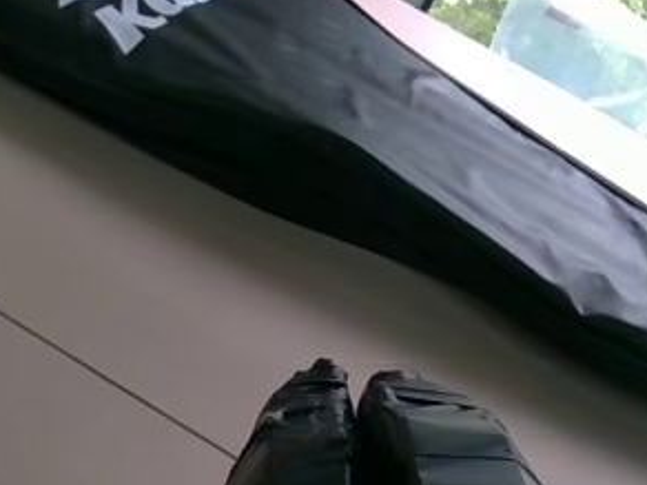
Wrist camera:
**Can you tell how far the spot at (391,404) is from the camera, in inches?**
Around 3.2 in.

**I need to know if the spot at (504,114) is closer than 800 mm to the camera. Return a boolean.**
true

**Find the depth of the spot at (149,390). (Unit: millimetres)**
It's roughly 325 mm from the lens.

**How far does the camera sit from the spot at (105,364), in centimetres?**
32.6 cm or so.

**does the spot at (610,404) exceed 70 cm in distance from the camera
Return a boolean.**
false

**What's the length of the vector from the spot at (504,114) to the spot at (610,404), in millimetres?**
Estimated: 156 mm.

